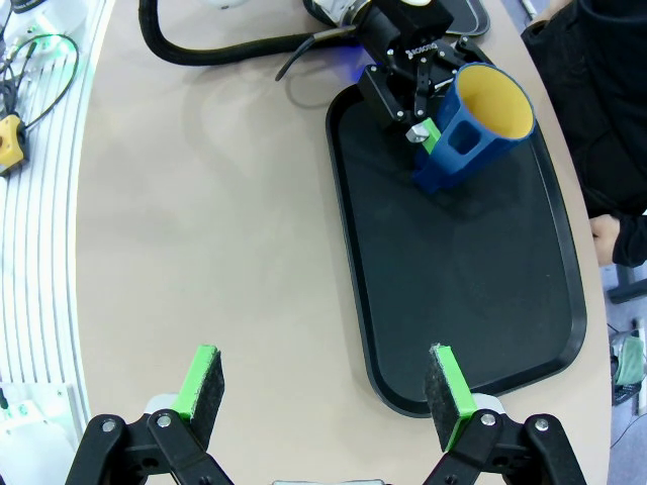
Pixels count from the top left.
Of the two, the surface at (133, 59) and the surface at (353, 441), the one nearest the camera is the surface at (353, 441).
The distance separating the surface at (353, 441) and the surface at (401, 209) is roughly 229 mm.
The vector from the surface at (501, 91) to the surface at (237, 278) has a length of 297 mm.
The range from the camera to the surface at (192, 331) is 318 mm.
From where the picture was taken, the surface at (276, 290) is about 332 mm away.
